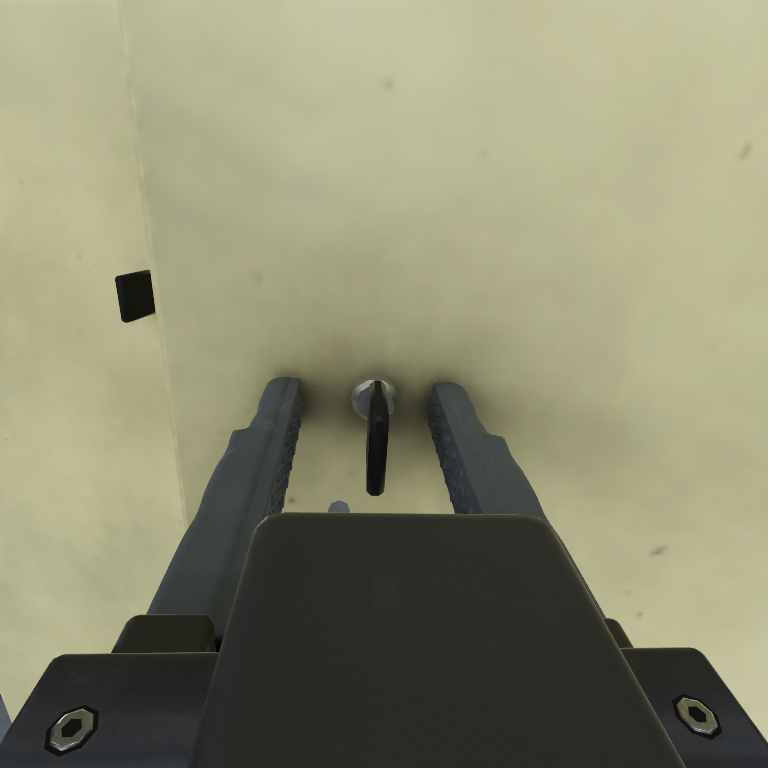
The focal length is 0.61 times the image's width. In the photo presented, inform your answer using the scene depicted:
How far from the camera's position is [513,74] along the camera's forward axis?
13.2cm

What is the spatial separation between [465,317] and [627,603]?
0.510ft

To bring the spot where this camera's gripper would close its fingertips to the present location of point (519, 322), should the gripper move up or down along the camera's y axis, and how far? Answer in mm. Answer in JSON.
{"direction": "up", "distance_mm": 27}

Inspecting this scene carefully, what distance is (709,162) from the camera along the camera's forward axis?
0.468 ft

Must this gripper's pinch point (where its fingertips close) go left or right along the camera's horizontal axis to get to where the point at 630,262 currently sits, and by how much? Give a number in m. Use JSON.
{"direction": "right", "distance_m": 0.085}

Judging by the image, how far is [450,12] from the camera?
0.13m

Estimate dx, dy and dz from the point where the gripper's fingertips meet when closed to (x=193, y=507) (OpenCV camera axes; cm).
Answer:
(-6.7, 4.1, 1.6)

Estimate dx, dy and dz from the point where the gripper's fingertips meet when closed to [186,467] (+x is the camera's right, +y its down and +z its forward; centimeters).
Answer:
(-6.7, 2.5, 0.9)

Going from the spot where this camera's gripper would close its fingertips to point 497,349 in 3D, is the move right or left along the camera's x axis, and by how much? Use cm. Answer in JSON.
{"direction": "right", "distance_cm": 4.5}

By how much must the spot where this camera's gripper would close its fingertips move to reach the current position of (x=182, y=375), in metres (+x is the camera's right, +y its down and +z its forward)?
(-0.062, -0.009, -0.005)

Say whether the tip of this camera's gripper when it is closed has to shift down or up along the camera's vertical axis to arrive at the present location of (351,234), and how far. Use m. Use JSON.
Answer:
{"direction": "up", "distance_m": 0.052}

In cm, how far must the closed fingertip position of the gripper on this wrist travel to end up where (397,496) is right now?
4.3

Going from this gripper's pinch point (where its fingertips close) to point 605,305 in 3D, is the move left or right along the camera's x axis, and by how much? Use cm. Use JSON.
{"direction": "right", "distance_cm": 8.0}

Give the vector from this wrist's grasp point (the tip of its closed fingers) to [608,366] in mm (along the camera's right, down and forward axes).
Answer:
(85, -12, -1)

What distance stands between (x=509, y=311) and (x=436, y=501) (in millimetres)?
79

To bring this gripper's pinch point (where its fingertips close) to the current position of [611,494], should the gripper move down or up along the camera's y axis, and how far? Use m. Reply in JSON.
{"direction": "down", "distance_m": 0.038}

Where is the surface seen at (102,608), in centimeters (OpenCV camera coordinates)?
(-26.8, 21.3, 45.6)

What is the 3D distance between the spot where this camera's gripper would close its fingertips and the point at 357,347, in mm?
20

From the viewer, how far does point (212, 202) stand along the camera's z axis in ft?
0.47

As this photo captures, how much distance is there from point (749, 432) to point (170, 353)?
21.2 cm
